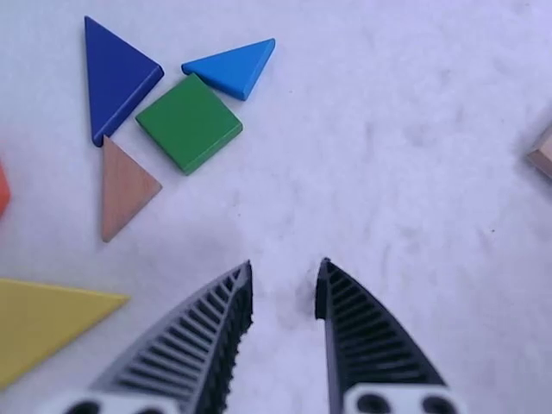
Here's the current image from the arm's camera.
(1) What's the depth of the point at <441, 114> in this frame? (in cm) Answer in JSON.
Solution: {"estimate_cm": 19}
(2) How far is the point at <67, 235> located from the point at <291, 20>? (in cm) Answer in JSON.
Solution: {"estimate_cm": 15}
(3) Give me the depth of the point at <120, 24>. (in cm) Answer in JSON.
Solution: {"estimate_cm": 20}
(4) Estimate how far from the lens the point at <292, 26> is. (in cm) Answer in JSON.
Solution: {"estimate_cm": 20}
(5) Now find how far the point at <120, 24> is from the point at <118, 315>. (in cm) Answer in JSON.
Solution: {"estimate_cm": 15}
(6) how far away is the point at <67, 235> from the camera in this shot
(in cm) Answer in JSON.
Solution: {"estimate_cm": 18}
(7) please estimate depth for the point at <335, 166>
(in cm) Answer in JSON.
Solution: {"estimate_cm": 19}
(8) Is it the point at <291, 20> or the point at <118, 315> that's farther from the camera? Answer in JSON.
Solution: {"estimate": "point at <291, 20>"}
